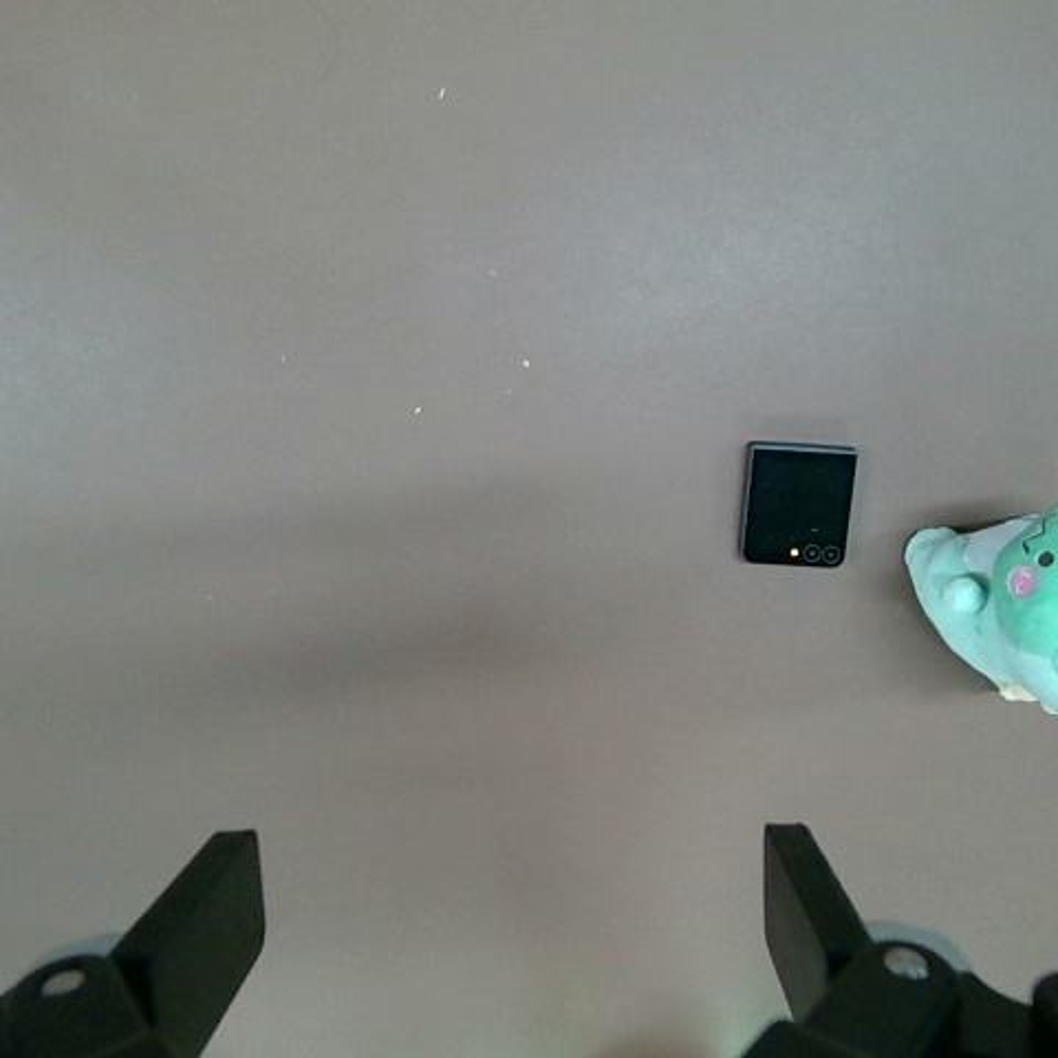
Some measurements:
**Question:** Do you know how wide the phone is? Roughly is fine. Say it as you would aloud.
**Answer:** seven centimetres

